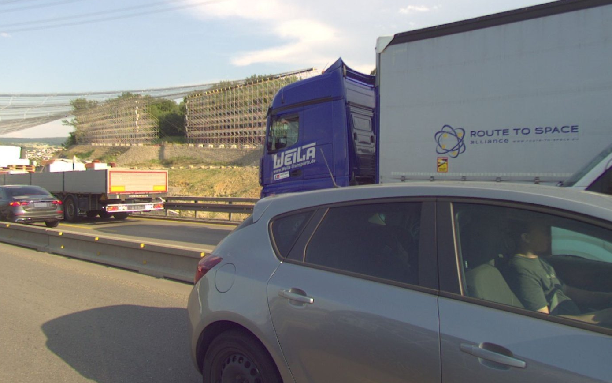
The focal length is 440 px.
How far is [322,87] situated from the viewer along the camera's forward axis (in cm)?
902

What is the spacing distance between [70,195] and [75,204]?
2.01 ft

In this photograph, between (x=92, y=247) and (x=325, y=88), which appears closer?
(x=92, y=247)

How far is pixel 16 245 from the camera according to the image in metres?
10.0

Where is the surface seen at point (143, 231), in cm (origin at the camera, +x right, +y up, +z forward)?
(-516, -124, 1357)

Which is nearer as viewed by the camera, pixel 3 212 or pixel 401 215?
pixel 401 215

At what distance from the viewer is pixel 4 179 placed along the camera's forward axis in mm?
20679

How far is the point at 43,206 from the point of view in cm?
1321

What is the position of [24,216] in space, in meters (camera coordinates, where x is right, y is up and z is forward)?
(-8.62, -0.76, 12.77)

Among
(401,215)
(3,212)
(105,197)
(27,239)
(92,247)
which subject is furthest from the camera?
(105,197)

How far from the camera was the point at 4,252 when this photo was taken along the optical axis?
9.24 m

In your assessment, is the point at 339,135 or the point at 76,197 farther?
the point at 76,197

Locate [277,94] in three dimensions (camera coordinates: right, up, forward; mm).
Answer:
(-642, 2153, 9931)

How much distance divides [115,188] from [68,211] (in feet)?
5.74

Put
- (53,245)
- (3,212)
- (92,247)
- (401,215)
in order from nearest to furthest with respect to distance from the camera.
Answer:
(401,215) < (92,247) < (53,245) < (3,212)

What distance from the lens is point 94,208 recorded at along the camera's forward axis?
15.9 m

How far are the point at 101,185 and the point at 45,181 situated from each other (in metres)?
4.50

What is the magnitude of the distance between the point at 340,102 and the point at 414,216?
6.98m

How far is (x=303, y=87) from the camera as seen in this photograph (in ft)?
30.6

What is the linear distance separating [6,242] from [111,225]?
5.41m

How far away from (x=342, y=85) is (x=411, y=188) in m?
6.43

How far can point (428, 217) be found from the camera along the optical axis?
2103 millimetres

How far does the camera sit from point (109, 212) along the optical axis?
58.9 ft
